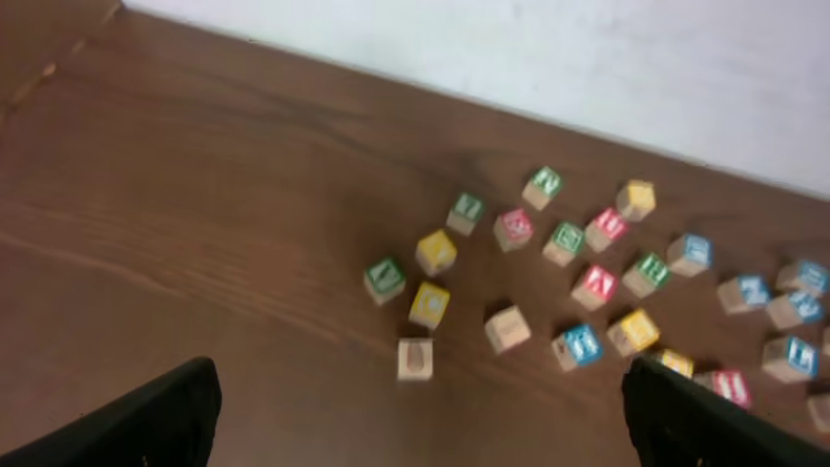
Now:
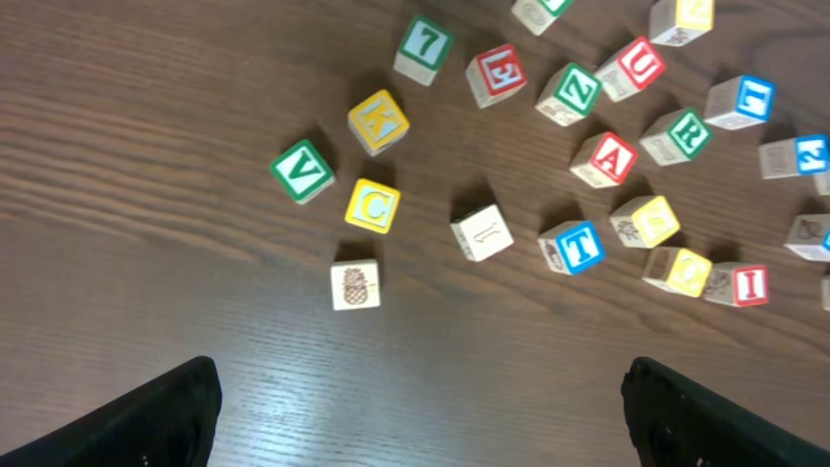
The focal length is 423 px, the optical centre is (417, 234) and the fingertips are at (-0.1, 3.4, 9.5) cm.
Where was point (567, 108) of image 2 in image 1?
[562, 251]
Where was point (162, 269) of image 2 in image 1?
[277, 341]
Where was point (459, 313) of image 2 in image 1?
[491, 397]
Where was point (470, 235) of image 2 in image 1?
[499, 328]
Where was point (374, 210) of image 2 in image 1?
[431, 305]
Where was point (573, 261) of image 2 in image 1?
[579, 354]
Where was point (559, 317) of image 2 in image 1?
[573, 410]
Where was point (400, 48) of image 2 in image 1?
[451, 210]
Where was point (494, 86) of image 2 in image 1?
[512, 234]
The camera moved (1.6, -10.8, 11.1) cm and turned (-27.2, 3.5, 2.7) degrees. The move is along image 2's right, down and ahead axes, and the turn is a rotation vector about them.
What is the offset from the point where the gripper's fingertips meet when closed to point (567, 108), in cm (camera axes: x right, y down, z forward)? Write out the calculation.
Match in image 1: (562, 251)
Lens distortion: small
With the camera's turn undone = (562, 251) rotated by (27.2, -3.5, -2.7) degrees = (542, 32)
Parallax in y = 32 - 108 = -76 px
Pixels from centre = 32 - 234 = -202 px
Depth = (focal length · move down - pixels from centre · move ahead) / parallax = (423 · (-10.8) - (-202) · 11.1) / (-76) = (-4568.4 - (-2242.2)) / (-76) = -2326.2 / (-76) = 30.6 cm
Right of the camera = (x - centre x) · depth / focal length = (567 - 417) · 30.6 / 423 = 10.9 cm
Down from the camera = (y - centre y) · depth / focal length = (108 - 234) · 30.6 / 423 = -9.1 cm
Offset = (right, down, depth) - fingertips = (10.9, -9.1, 30.6) - (-0.1, 3.4, 9.5) = (11.0, -12.5, 21.1) cm
Is that point where the fingertips would close? no
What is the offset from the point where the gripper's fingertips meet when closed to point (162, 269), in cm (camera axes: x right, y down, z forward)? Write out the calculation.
Match in image 1: (277, 341)
Lens distortion: small
With the camera's turn undone = (277, 341) rotated by (27.2, -3.5, -2.7) degrees = (249, 144)
Parallax in y = 144 - 269 = -125 px
Pixels from centre = 144 - 234 = -90 px
Depth = (focal length · move down - pixels from centre · move ahead) / parallax = (423 · (-10.8) - (-90) · 11.1) / (-125) = (-4568.4 - (-999)) / (-125) = -3569.4 / (-125) = 28.6 cm
Right of the camera ≈ -17.4 cm
Down from the camera ≈ 2.4 cm
Offset = (right, down, depth) - fingertips = (-17.4, 2.4, 28.6) - (-0.1, 3.4, 9.5) = (-17.3, -1.0, 19.1) cm
Is that point where the fingertips would close? no
